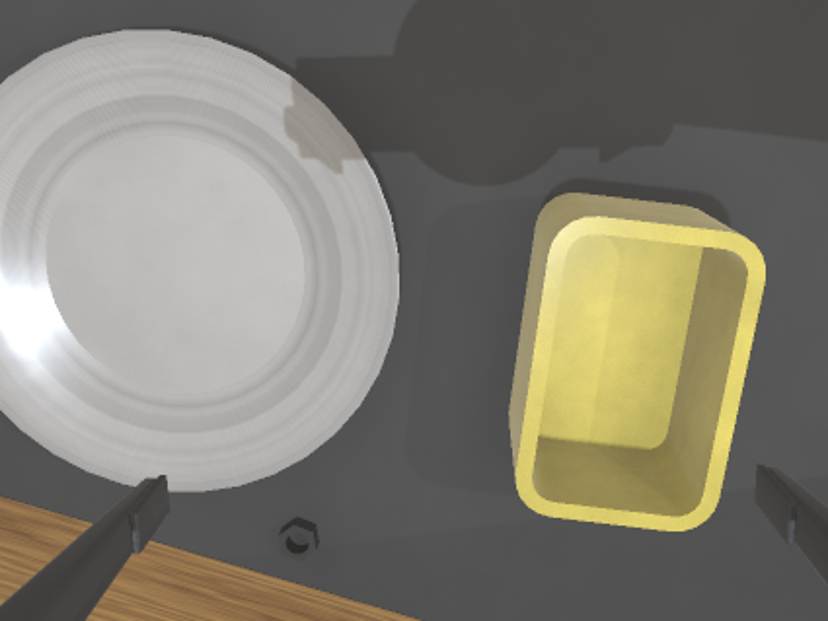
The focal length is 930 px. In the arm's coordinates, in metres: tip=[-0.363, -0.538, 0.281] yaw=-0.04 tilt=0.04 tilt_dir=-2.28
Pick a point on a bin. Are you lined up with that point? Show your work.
Bin: pixel (632, 361)
Where the gripper would land: (467, 218)
Error right in the image ~ 0.083 m
Error up in the image ~ -0.076 m
Image right, in the arm's axes = (cos(yaw), sin(yaw)) = (cos(-0.04), sin(-0.04)) = (0.999, -0.040)
Image up, in the arm's axes = (-sin(yaw), cos(yaw)) = (0.040, 0.999)
Move = error right * image right + error up * image up = 0.083 * (0.999, -0.040) + (-0.076) * (0.040, 0.999) = (0.080, -0.079) m
Goal = tip + move = (-0.363, -0.538) + (0.080, -0.079) = (-0.283, -0.617) m
Length of the move = sqrt(0.080**2 + (-0.079)**2) = 0.112 m
Lined up (within 0.02 m)? 0.112 >= 0.02, so no
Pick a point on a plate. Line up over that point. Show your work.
Plate: pixel (166, 259)
Where the gripper would land: (467, 218)
Error right in the image ~ -0.153 m
Error up in the image ~ -0.017 m
Image right, in the arm's axes = (cos(yaw), sin(yaw)) = (cos(-0.04), sin(-0.04)) = (0.999, -0.040)
Image up, in the arm's axes = (-sin(yaw), cos(yaw)) = (0.040, 0.999)
Move = error right * image right + error up * image up = -0.153 * (0.999, -0.040) + (-0.017) * (0.040, 0.999) = (-0.154, -0.011) m
Goal = tip + move = (-0.363, -0.538) + (-0.154, -0.011) = (-0.517, -0.549) m
Length of the move = sqrt((-0.154)**2 + (-0.011)**2) = 0.154 m
Already lined up (within 0.02 m)? 0.154 >= 0.02, so no
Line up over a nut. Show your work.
Nut: pixel (291, 546)
Where the gripper would land: (467, 218)
Error right in the image ~ -0.100 m
Error up in the image ~ -0.178 m
Image right, in the arm's axes = (cos(yaw), sin(yaw)) = (cos(-0.04), sin(-0.04)) = (0.999, -0.040)
Image up, in the arm's axes = (-sin(yaw), cos(yaw)) = (0.040, 0.999)
Move = error right * image right + error up * image up = -0.100 * (0.999, -0.040) + (-0.178) * (0.040, 0.999) = (-0.107, -0.174) m
Goal = tip + move = (-0.363, -0.538) + (-0.107, -0.174) = (-0.470, -0.712) m
Length of the move = sqrt((-0.107)**2 + (-0.174)**2) = 0.204 m
Already lined up (within 0.02 m)? 0.204 >= 0.02, so no
